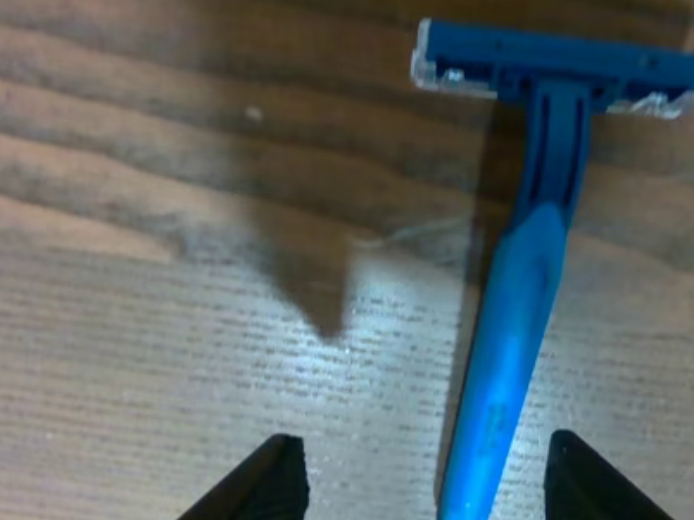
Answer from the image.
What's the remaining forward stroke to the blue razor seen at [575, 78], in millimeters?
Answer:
12 millimeters
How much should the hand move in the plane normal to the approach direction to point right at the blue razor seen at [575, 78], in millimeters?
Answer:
25 millimeters right and 61 millimeters up
